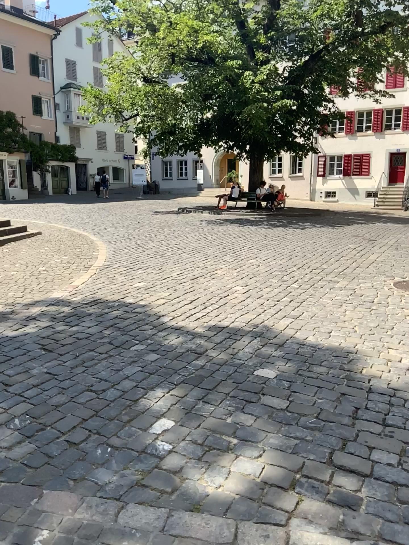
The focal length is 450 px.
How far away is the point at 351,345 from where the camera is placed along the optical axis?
13.2 feet

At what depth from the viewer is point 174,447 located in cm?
255

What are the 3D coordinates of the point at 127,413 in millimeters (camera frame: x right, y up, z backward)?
(-498, -914, -2918)

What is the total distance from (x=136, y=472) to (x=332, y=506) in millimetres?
972

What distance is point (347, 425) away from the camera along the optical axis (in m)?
2.75

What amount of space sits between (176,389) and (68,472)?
1.03 metres

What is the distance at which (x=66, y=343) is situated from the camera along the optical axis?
4.11 m

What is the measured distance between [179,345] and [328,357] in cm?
128

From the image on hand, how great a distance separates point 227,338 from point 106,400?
1.44 metres

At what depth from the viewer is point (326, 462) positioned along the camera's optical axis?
7.91 ft

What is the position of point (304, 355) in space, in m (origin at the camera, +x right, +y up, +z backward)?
(0.83, -0.71, -3.81)

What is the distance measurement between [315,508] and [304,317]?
2793 mm

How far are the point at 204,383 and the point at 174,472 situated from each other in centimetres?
102

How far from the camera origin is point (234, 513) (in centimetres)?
204

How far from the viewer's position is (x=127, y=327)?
14.8ft

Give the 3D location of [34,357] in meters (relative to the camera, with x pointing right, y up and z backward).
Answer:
(-1.42, -0.72, -3.77)

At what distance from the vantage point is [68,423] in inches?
110

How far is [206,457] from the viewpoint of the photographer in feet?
8.01
